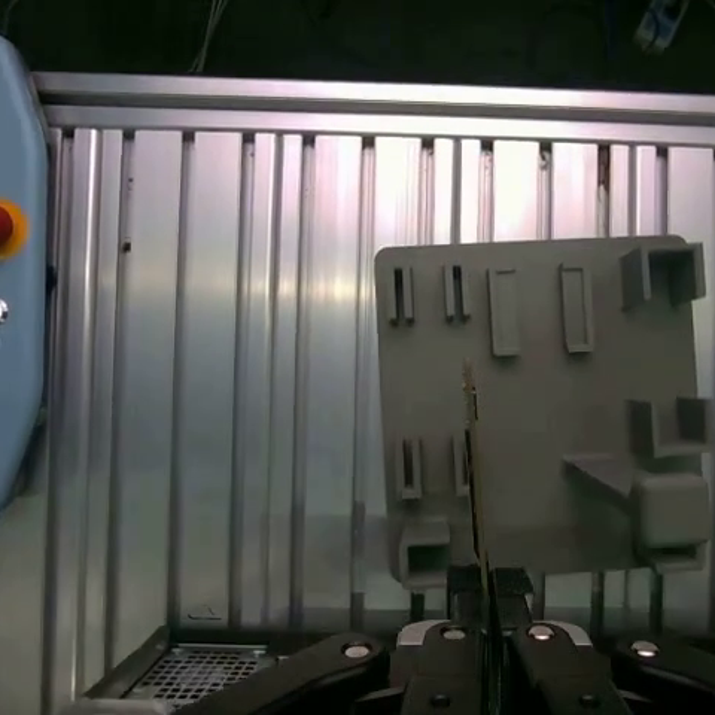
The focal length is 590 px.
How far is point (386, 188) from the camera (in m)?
0.393
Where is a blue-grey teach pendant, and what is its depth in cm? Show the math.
Location: (2, 298)
Edges: (11, 45), (11, 498)
Size in pixels = 498 − 45 = 453 px
True size ≈ 27.7 cm
Distance = focal length × true size ÷ size in pixels = 590 × 27.7 ÷ 453 = 36.1 cm
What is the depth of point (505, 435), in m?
0.380
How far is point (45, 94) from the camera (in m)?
0.386
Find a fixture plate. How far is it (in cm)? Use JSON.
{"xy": [541, 404], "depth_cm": 38.1}
